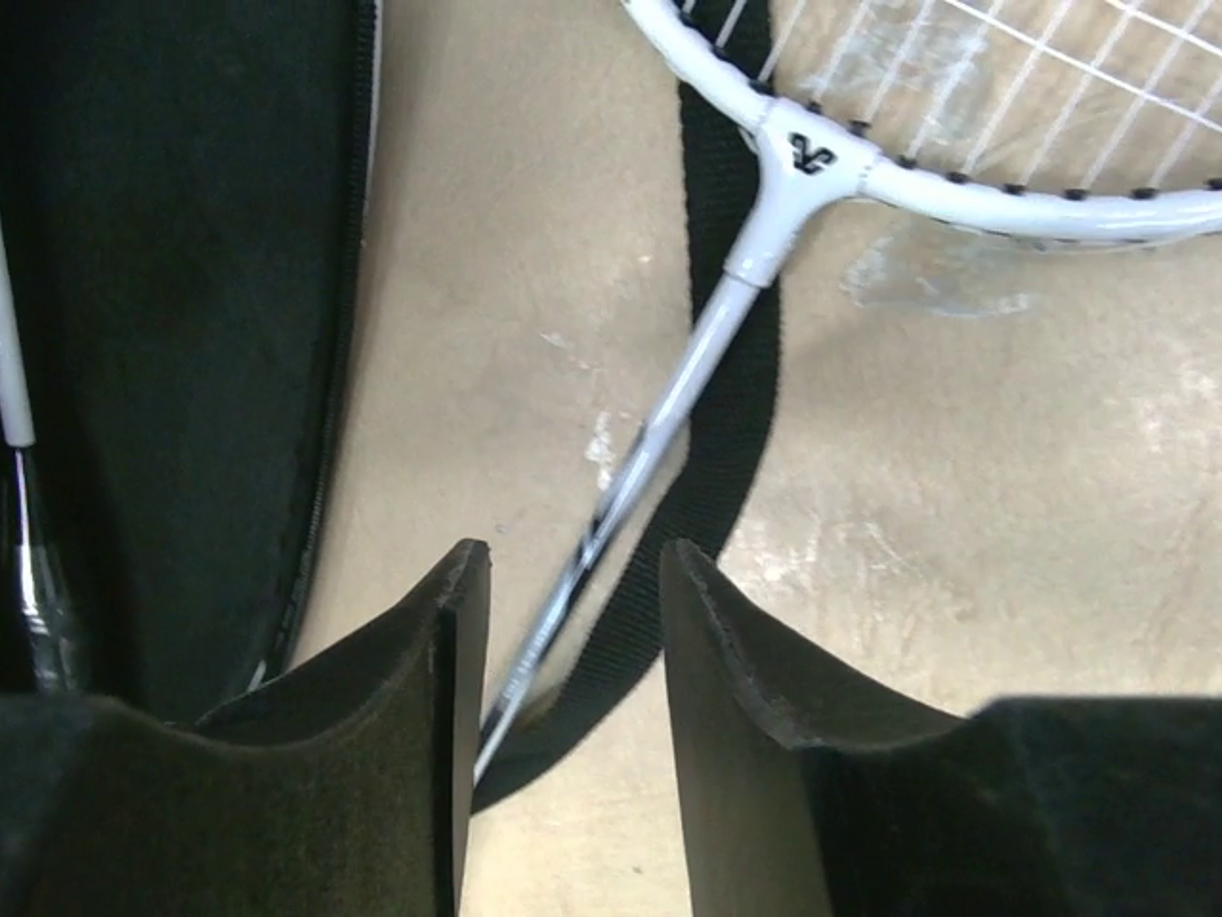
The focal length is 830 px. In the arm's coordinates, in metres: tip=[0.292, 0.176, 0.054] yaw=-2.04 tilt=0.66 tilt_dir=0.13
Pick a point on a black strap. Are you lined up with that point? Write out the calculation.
Black strap: pixel (728, 428)
Where the gripper would land if it went straight down: (658, 472)
Error right in the image ≈ 0.015 m
Error up in the image ≈ 0.012 m
Image right, in the arm's axes = (cos(yaw), sin(yaw)) = (cos(-2.04), sin(-2.04)) = (-0.452, -0.892)
Image up, in the arm's axes = (-sin(yaw), cos(yaw)) = (0.892, -0.452)
Move = error right · image right + error up · image up = 0.015 · (-0.452, -0.892) + 0.012 · (0.892, -0.452) = (0.004, -0.019) m
New position = tip + move = (0.292, 0.176) + (0.004, -0.019) = (0.296, 0.157) m
Distance to move = √(0.004² + (-0.019)²) = 0.019 m
Lined up (within 0.02 m)? 0.019 < 0.02, so yes
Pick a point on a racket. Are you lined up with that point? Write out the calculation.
Racket: pixel (1060, 123)
Where the gripper would land if it went straight down: (658, 472)
Error right in the image ≈ 0.068 m
Error up in the image ≈ 0.073 m
Image right, in the arm's axes = (cos(yaw), sin(yaw)) = (cos(-2.04), sin(-2.04)) = (-0.452, -0.892)
Image up, in the arm's axes = (-sin(yaw), cos(yaw)) = (0.892, -0.452)
Move = error right · image right + error up · image up = 0.068 · (-0.452, -0.892) + 0.073 · (0.892, -0.452) = (0.034, -0.094) m
New position = tip + move = (0.292, 0.176) + (0.034, -0.094) = (0.326, 0.082) m
Distance to move = √(0.034² + (-0.094)²) = 0.100 m
Lined up (within 0.02 m)? 0.100 ≥ 0.02, so no
